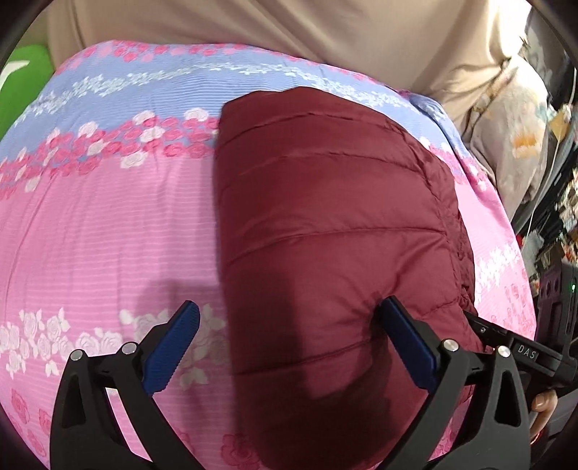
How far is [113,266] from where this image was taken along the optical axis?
14.6 cm

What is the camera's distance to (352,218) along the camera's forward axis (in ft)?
0.419

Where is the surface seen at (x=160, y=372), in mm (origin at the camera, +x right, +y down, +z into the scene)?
(-49, 52, 62)

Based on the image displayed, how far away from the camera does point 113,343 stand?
115 millimetres

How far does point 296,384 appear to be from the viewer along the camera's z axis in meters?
0.092

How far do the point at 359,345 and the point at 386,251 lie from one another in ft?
0.189

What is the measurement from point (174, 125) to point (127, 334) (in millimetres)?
270

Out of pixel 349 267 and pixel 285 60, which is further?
pixel 285 60

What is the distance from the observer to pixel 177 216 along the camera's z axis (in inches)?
7.46

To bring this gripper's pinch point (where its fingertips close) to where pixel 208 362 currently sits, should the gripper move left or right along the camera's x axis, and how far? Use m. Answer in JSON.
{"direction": "left", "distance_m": 0.057}

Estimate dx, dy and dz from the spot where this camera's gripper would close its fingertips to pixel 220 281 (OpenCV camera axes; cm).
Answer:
(-5.4, 0.1, 3.9)

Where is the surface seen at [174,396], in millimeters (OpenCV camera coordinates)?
(-80, 111, 110)

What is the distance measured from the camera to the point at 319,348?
0.099m

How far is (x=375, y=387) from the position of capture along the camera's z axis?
0.299 feet

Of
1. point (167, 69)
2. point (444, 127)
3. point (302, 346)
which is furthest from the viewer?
point (444, 127)

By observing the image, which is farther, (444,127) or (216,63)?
(444,127)

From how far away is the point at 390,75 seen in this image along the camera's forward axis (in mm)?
478

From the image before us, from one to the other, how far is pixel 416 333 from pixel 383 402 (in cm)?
5.0

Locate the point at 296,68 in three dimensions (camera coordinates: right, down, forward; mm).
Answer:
(15, -361, 378)

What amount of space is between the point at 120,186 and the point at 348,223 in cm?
23.2

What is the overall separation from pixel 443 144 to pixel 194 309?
25.50 inches

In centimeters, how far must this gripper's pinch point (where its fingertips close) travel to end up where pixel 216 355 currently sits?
7.3

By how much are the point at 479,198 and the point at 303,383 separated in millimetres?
620

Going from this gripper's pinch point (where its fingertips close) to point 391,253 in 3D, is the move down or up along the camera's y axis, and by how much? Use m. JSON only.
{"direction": "up", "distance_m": 0.024}

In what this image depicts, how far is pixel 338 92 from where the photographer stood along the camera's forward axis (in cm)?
38.3

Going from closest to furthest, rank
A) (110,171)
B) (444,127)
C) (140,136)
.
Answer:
(110,171) → (140,136) → (444,127)

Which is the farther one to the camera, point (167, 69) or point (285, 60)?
point (285, 60)
